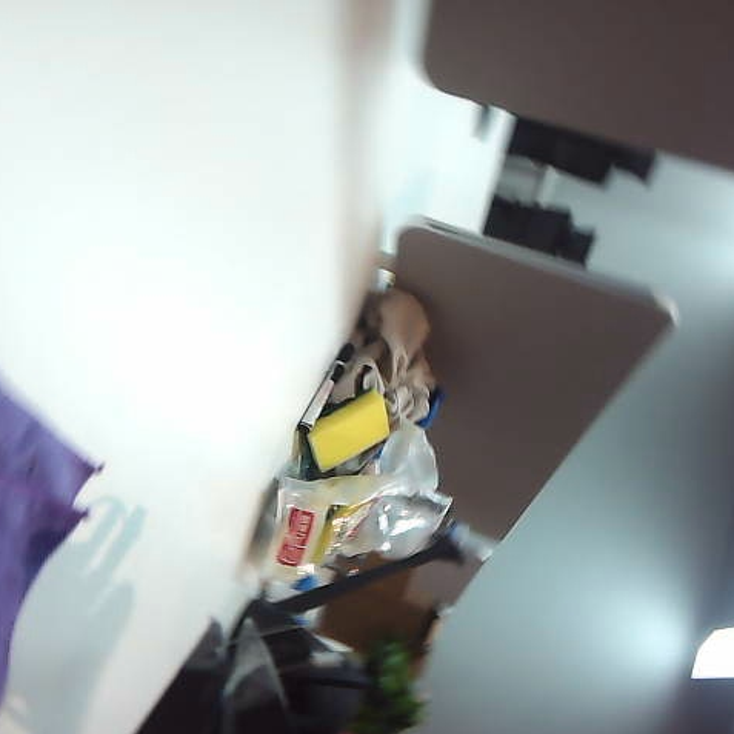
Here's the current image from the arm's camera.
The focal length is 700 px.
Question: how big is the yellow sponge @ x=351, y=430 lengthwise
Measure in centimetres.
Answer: 10.6

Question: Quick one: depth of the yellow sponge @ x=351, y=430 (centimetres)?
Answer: 86.1

